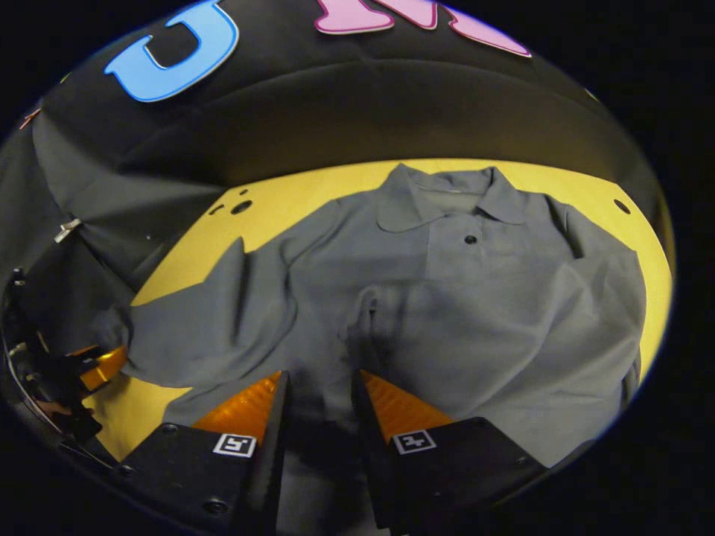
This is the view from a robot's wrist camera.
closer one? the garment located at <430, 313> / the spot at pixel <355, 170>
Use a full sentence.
Of the two, the garment located at <430, 313> and the spot at pixel <355, 170>, the one nearest the camera is the garment located at <430, 313>.

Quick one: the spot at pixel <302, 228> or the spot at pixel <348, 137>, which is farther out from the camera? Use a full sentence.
Between the spot at pixel <348, 137> and the spot at pixel <302, 228>, the one lying at greater depth is the spot at pixel <348, 137>.

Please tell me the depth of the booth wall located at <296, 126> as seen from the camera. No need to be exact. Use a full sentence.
The camera is separated from the booth wall located at <296, 126> by 14 inches.

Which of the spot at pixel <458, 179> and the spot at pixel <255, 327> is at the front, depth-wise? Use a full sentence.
When the spot at pixel <458, 179> and the spot at pixel <255, 327> are compared by distance to the camera, the closer is the spot at pixel <255, 327>.

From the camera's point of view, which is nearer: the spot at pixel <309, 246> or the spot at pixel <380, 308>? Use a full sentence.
Of the spot at pixel <309, 246> and the spot at pixel <380, 308>, the camera is closer to the spot at pixel <380, 308>.

